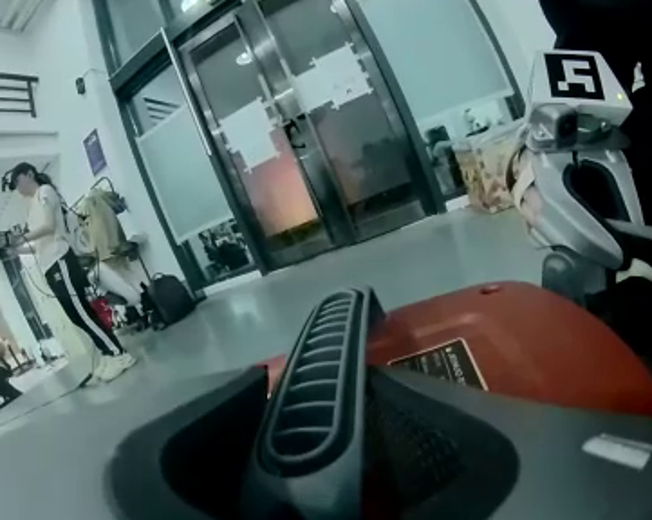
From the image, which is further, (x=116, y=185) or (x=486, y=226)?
(x=116, y=185)

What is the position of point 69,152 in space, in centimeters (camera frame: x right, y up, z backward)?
(-314.3, 126.0, -239.1)

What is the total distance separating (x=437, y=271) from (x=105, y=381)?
2135mm

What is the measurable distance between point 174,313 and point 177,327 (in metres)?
0.241

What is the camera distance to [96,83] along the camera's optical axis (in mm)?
2093

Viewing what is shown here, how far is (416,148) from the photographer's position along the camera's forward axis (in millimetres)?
2013

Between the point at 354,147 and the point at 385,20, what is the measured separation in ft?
3.664

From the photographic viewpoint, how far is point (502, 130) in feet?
4.778

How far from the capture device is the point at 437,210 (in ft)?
6.982

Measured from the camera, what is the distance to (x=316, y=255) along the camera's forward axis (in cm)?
251.9

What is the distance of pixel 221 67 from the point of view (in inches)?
82.24

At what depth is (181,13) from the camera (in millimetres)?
1870

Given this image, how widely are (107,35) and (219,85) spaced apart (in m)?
2.125

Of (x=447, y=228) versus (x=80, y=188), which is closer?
(x=447, y=228)

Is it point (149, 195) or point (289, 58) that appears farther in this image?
point (149, 195)

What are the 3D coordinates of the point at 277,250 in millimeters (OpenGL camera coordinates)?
(-470, 94, -2597)

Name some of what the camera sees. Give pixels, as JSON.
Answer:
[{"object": "handle", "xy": [318, 378]}]

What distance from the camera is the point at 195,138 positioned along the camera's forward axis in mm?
2401
